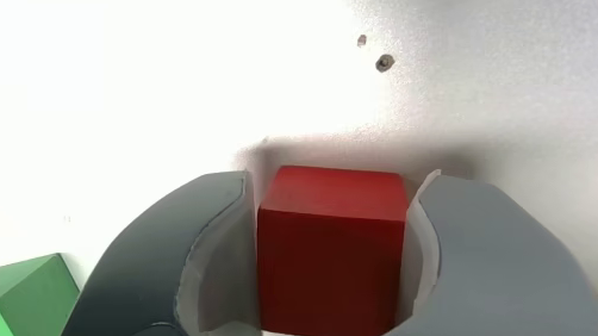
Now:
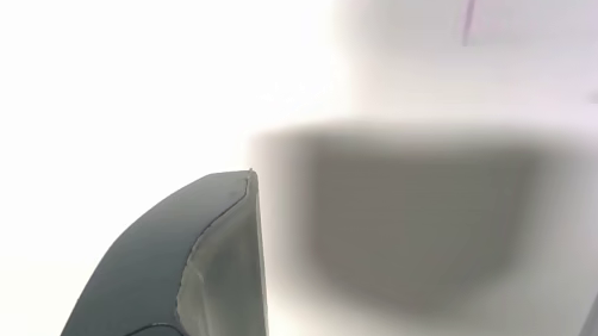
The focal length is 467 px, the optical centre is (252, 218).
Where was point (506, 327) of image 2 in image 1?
out of view
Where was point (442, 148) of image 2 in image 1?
out of view
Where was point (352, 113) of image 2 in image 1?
out of view
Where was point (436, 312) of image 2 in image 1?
out of view
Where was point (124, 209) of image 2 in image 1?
out of view
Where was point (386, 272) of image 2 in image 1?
out of view
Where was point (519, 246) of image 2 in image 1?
out of view
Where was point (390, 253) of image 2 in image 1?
out of view
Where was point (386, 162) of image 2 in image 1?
out of view
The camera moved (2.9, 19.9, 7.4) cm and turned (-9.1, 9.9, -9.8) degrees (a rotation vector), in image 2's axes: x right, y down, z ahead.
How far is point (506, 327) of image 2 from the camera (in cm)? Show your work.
Match in image 1: out of view, so can't triangulate
Depth ≈ 22.3 cm
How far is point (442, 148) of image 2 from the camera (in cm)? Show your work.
Match in image 1: out of view, so can't triangulate
Depth ≈ 18.5 cm
